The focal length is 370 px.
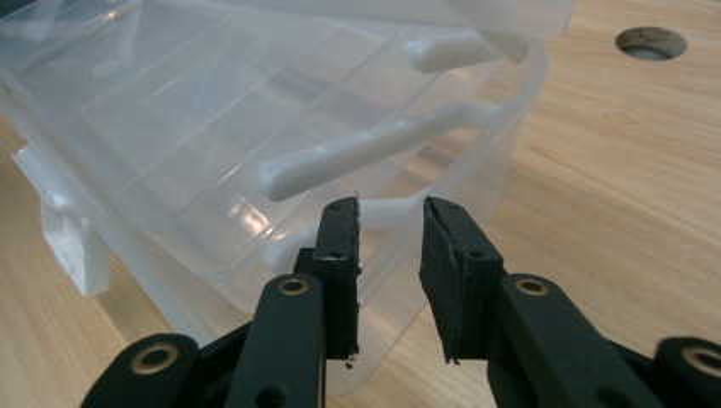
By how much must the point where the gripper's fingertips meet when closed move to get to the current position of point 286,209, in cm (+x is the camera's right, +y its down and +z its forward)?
(-6.0, -0.2, 14.4)

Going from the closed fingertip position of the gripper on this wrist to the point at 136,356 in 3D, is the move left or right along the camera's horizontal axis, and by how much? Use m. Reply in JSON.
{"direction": "left", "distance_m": 0.043}

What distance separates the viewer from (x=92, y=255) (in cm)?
17.4

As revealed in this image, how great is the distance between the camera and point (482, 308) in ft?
0.242

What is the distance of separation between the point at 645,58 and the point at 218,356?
0.375 m

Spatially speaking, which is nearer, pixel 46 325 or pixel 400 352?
pixel 400 352

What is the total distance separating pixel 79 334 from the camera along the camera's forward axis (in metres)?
0.230

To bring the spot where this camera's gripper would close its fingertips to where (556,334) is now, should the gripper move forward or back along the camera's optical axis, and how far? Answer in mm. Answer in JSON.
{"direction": "back", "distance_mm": 55}

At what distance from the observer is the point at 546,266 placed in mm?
208

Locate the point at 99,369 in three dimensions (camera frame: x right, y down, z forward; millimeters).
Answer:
(-152, 97, 214)

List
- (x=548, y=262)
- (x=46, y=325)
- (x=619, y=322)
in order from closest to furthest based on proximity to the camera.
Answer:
(x=619, y=322)
(x=548, y=262)
(x=46, y=325)

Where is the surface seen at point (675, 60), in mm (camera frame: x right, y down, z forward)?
(249, -113, 289)

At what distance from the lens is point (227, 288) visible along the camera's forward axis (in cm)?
23.0

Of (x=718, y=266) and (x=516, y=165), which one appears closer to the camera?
(x=718, y=266)

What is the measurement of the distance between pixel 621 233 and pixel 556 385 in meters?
0.206

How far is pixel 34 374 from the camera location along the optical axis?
8.60 inches

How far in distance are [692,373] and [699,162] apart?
251 millimetres

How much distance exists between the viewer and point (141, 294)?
0.240 m

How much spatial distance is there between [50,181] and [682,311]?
31.3 centimetres

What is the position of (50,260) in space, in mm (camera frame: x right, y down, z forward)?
(-228, 42, 270)

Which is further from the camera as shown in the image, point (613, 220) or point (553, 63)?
point (553, 63)

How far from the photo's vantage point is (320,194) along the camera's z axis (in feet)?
0.847

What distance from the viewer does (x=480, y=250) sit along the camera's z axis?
0.076m

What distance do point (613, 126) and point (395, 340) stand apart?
21.6 centimetres

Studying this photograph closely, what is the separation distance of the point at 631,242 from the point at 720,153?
0.310 ft

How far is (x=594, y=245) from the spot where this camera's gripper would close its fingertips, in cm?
16.1

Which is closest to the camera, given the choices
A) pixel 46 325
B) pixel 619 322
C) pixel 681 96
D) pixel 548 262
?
pixel 619 322
